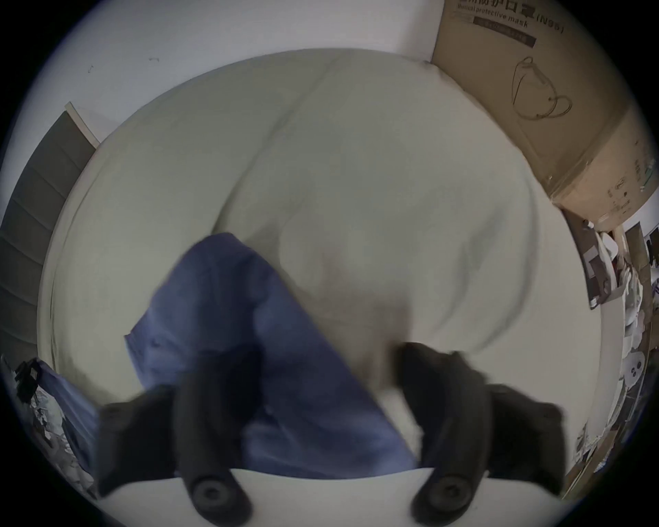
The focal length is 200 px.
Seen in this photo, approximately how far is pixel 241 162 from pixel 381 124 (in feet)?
0.44

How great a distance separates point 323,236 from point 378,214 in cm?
3.8

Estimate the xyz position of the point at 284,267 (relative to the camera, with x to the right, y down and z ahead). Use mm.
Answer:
(-26, 2, 109)

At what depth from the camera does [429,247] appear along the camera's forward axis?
4.41 inches

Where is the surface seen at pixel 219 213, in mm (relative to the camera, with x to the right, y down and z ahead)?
(-78, -35, 121)

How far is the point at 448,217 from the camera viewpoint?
12.0cm

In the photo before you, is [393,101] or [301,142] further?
[393,101]

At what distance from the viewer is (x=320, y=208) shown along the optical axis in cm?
12.0

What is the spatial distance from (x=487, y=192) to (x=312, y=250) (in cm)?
16.4

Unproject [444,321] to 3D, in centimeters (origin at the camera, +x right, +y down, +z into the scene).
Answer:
(6.8, 3.5, 10.0)

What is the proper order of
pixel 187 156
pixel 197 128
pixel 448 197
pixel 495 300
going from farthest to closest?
pixel 197 128 → pixel 187 156 → pixel 448 197 → pixel 495 300

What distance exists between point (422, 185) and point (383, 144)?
5.1 cm

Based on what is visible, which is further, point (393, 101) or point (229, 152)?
point (393, 101)

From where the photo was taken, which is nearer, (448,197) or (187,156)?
(448,197)

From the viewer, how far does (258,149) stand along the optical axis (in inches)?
5.60

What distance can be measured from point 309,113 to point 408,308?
0.653 ft

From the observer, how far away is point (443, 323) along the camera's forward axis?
3.92 inches

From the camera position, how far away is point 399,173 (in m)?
0.13

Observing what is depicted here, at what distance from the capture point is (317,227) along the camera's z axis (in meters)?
0.12

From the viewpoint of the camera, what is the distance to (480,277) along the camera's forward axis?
0.11m

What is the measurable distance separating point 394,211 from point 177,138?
0.909ft

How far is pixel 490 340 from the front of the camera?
0.09 metres

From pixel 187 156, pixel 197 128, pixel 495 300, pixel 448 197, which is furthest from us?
pixel 197 128
